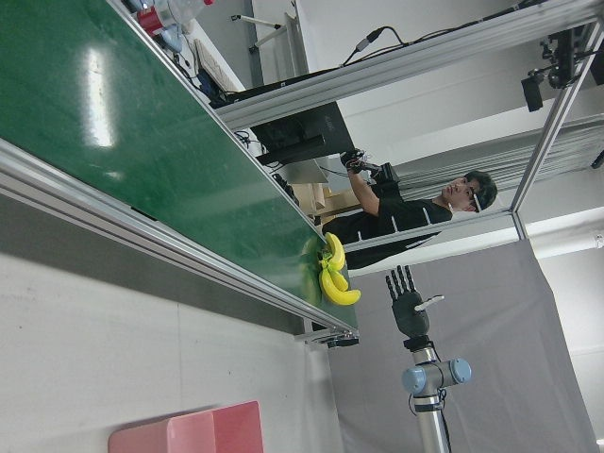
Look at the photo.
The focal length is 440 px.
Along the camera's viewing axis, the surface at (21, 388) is 20 in out.
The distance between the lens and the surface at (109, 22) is 20 in.
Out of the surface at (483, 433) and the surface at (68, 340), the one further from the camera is the surface at (483, 433).
